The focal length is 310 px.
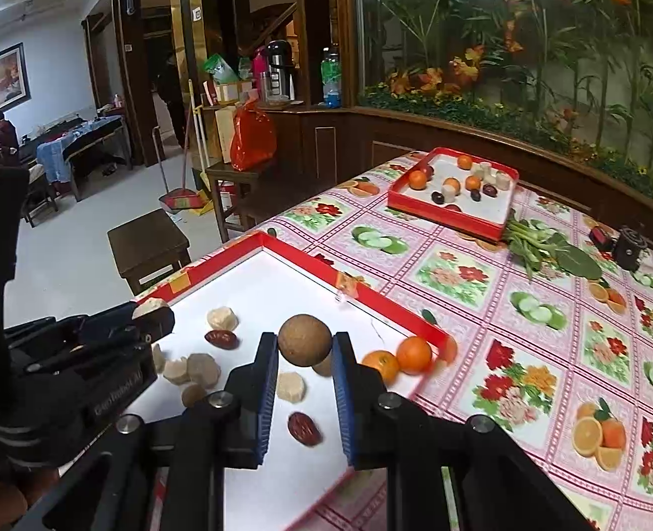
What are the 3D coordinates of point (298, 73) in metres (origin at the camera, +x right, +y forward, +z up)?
(-0.133, 1.422, 1.029)

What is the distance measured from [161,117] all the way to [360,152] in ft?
11.006

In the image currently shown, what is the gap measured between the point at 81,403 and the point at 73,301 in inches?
71.25

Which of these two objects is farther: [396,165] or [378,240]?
[396,165]

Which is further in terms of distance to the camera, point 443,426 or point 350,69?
point 350,69

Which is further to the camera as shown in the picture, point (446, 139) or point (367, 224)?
point (446, 139)

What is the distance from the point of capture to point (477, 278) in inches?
13.46

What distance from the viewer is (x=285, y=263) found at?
0.355m

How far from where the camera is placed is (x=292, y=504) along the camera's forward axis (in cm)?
15.8

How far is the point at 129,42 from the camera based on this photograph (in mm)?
2044

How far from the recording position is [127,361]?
10.6 cm

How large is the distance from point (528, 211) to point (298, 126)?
3.711 ft

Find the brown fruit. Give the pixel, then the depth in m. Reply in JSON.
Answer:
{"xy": [305, 339], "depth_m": 0.107}

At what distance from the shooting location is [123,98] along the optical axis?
7.988ft

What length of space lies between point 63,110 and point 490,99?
465.4 cm

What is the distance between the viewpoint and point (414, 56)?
105.1 centimetres

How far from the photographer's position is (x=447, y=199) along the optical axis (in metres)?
0.469

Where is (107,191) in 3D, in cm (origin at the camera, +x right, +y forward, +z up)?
(-218.1, 246.4, 75.0)
